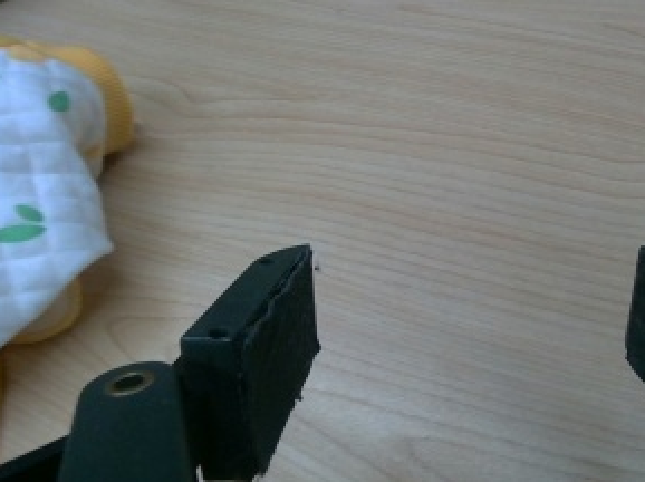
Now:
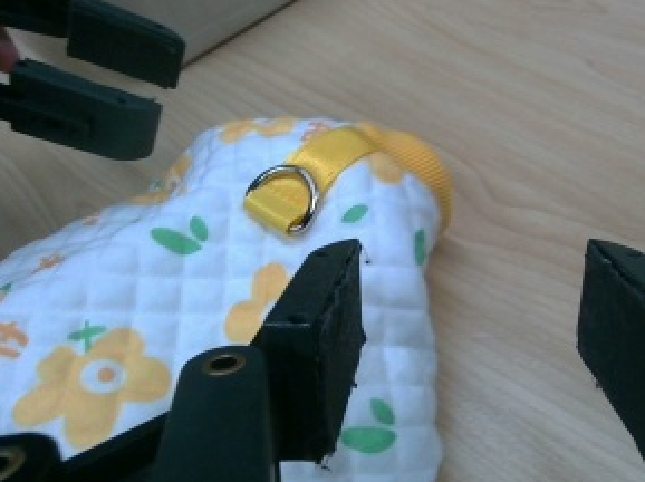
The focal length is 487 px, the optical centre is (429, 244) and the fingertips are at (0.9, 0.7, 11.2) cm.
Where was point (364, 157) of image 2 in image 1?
[2, 47]
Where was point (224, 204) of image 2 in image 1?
out of view
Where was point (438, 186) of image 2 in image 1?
[106, 82]
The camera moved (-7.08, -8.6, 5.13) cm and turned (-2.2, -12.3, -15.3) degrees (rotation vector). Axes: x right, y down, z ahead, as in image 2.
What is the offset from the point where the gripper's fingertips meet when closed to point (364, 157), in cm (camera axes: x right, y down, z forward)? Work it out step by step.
In image 1: (2, 47)
Lens distortion: small
With the camera's turn undone = (2, 47) rotated by (2.2, 12.3, 15.3) degrees = (211, -29)
Shift in y = -29 - 157 = -186 px
Pixels from centre = -29 - 244 = -273 px
Depth = (focal length * move down - pixels from centre * move ahead) / shift = (487 * (-8.6) - (-273) * 5.13) / (-186) = (-4188.2 - (-1400.49)) / (-186) = -2787.71 / (-186) = 15.0 cm
Right of the camera = (x - centre x) * depth / focal length = (364 - 429) * 15.0 / 487 = -2.0 cm
Down from the camera = (y - centre y) * depth / focal length = (157 - 244) * 15.0 / 487 = -2.7 cm
Offset = (right, down, depth) - fingertips = (-2.0, -2.7, 15.0) - (0.9, 0.7, 11.2) = (-2.9, -3.4, 3.8) cm
If I closed now, would that point be between the fingertips? no
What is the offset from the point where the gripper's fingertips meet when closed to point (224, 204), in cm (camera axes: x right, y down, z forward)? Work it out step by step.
In image 1: out of view, so can't triangulate
Depth ~ 14.5 cm
Right of the camera = (x - centre x) * depth / focal length = (224 - 429) * 14.5 / 487 = -6.1 cm
Down from the camera = (y - centre y) * depth / focal length = (204 - 244) * 14.5 / 487 = -1.2 cm
Offset = (right, down, depth) - fingertips = (-6.1, -1.2, 14.5) - (0.9, 0.7, 11.2) = (-7.0, -1.9, 3.3) cm
If I closed now, would that point be between the fingertips? no
